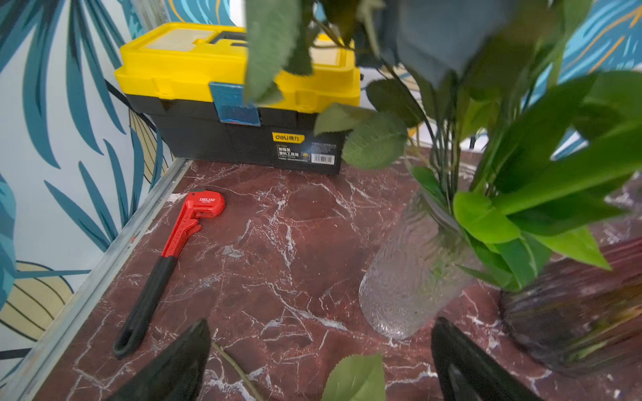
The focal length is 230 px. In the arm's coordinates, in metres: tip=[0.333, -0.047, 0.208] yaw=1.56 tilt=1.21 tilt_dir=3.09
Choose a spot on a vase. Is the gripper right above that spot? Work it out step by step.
Vase: at (413, 279)
Where the gripper would land: (302, 381)
Error right in the picture: about 0.083 m
Error up in the picture: about 0.052 m
Picture right, in the arm's axes = (cos(yaw), sin(yaw)) = (cos(1.56), sin(1.56)) = (0.011, 1.000)
Picture up, in the arm's axes = (-sin(yaw), cos(yaw)) = (-1.000, 0.011)
Move = error right * picture right + error up * picture up = 0.083 * (0.011, 1.000) + 0.052 * (-1.000, 0.011) = (-0.051, 0.084) m
New position = tip + move = (0.333, -0.047) + (-0.051, 0.084) = (0.282, 0.037) m
Distance to move = sqrt((-0.051)^2 + 0.084^2) = 0.098 m
Lined up (within 0.02 m)? 0.098 >= 0.02, so no
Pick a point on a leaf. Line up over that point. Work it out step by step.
Leaf: at (375, 142)
Where the gripper would land: (302, 381)
Error right in the picture: about 0.030 m
Error up in the picture: about 0.085 m
Picture right, in the arm's axes = (cos(yaw), sin(yaw)) = (cos(1.56), sin(1.56)) = (0.011, 1.000)
Picture up, in the arm's axes = (-sin(yaw), cos(yaw)) = (-1.000, 0.011)
Move = error right * picture right + error up * picture up = 0.030 * (0.011, 1.000) + 0.085 * (-1.000, 0.011) = (-0.085, 0.031) m
New position = tip + move = (0.333, -0.047) + (-0.085, 0.031) = (0.248, -0.016) m
Distance to move = sqrt((-0.085)^2 + 0.031^2) = 0.090 m
Lined up already (within 0.02 m)? 0.090 >= 0.02, so no
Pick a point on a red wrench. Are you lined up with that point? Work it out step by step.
Red wrench: at (204, 205)
Where the gripper would land: (302, 381)
Error right in the picture: about -0.166 m
Error up in the picture: about 0.205 m
Picture right, in the arm's axes = (cos(yaw), sin(yaw)) = (cos(1.56), sin(1.56)) = (0.011, 1.000)
Picture up, in the arm's axes = (-sin(yaw), cos(yaw)) = (-1.000, 0.011)
Move = error right * picture right + error up * picture up = -0.166 * (0.011, 1.000) + 0.205 * (-1.000, 0.011) = (-0.207, -0.164) m
New position = tip + move = (0.333, -0.047) + (-0.207, -0.164) = (0.126, -0.211) m
Distance to move = sqrt((-0.207)^2 + (-0.164)^2) = 0.264 m
Lined up (within 0.02 m)? 0.264 >= 0.02, so no
